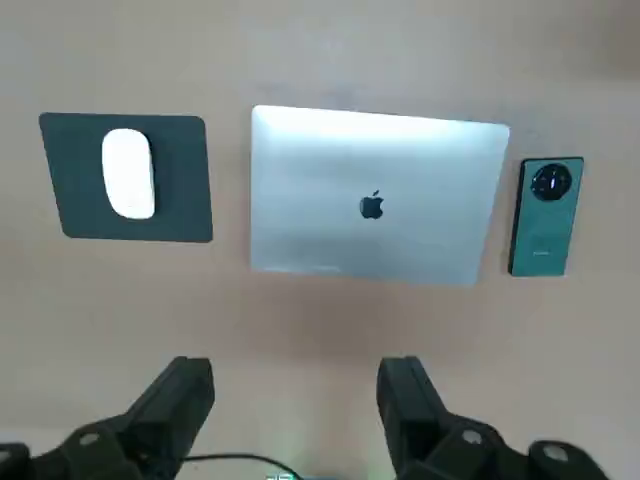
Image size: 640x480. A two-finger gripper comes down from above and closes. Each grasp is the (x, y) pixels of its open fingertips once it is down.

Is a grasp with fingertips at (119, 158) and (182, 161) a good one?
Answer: No

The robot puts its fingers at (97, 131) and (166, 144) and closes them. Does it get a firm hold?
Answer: No

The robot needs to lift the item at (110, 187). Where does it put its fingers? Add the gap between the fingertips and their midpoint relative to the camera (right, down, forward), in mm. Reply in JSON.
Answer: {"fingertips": [[100, 171], [163, 176]], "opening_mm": 82, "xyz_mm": [-245, -90, 493]}

